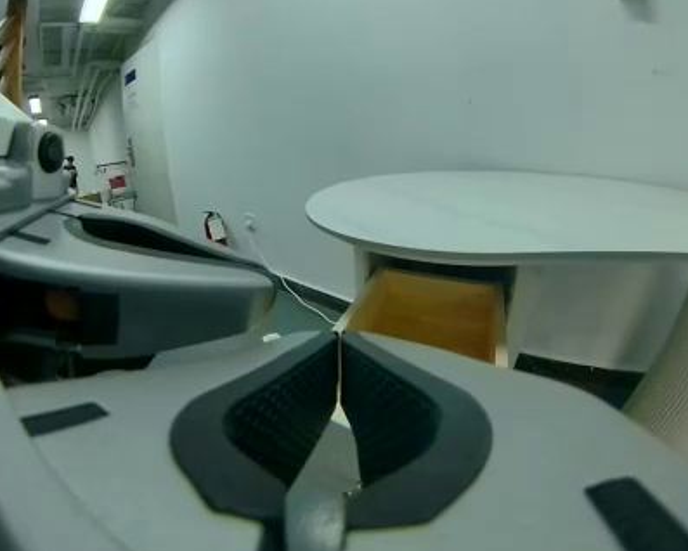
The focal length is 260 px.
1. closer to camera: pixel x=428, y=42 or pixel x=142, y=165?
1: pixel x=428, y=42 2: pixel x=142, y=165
1
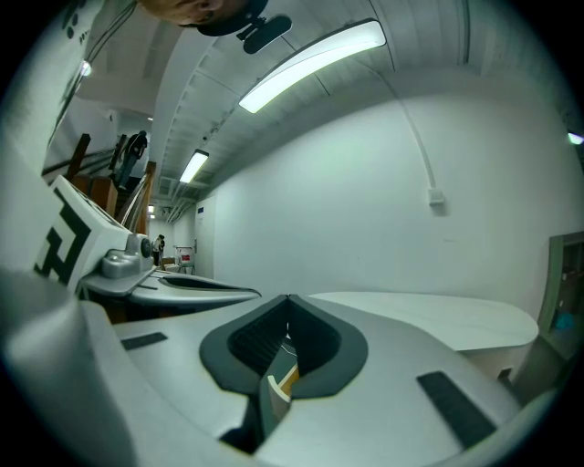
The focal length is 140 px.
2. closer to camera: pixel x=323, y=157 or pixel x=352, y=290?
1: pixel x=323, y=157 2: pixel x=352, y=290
2
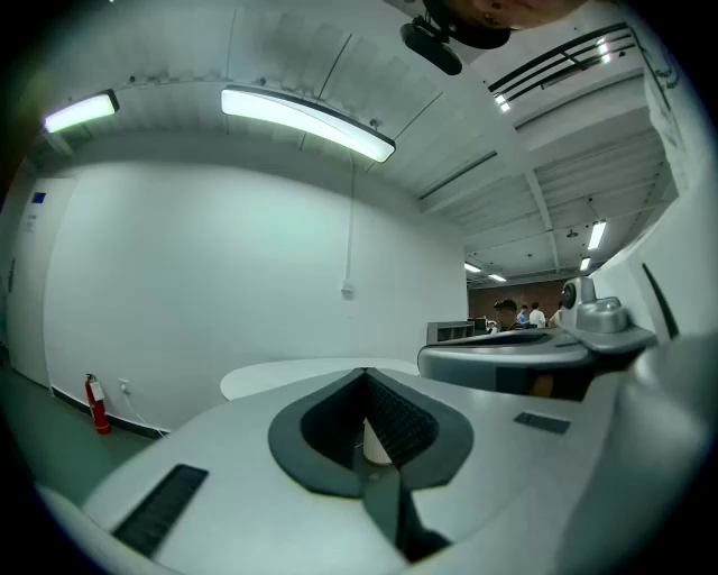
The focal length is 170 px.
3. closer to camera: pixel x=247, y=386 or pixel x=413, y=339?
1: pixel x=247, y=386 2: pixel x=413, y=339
1
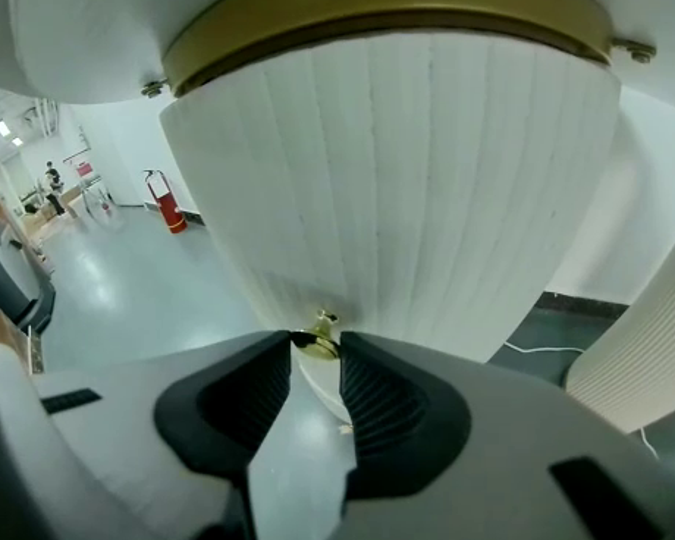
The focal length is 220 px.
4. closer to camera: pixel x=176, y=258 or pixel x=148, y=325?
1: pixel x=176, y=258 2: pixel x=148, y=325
2
